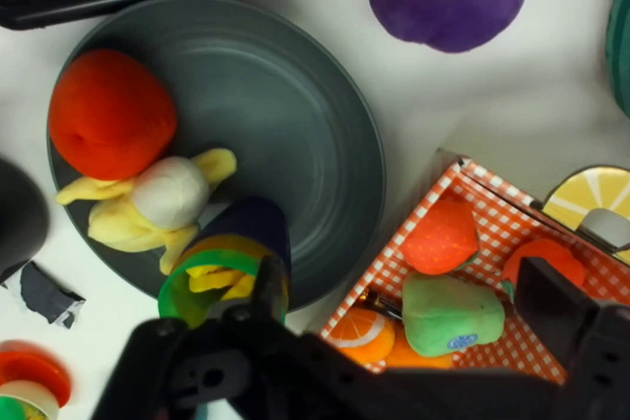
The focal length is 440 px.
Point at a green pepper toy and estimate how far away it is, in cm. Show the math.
Location: (450, 311)
Opposite edges: (402, 315), (505, 315)
Apparent span = 505 - 402 = 103 px
True span: about 8.0 cm
Depth = focal length * true span / apparent span = 440 * 8.0 / 103 = 34.2 cm
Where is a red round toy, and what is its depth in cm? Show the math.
Location: (113, 112)
Opposite edges: (71, 165), (147, 69)
Apparent span = sqrt((147 - 71)^2 + (165 - 69)^2) = 122 px
True span: about 7.9 cm
Depth = focal length * true span / apparent span = 440 * 7.9 / 122 = 28.5 cm
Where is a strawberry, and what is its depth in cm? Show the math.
Location: (443, 238)
Opposite edges: (417, 271), (471, 208)
Apparent span = sqrt((471 - 417)^2 + (271 - 208)^2) = 83 px
True span: about 6.0 cm
Depth = focal length * true span / apparent span = 440 * 6.0 / 83 = 31.8 cm
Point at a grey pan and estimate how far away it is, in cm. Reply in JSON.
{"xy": [312, 130], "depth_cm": 32.6}
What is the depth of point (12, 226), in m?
0.34
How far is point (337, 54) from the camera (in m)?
0.30
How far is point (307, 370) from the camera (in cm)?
8.7
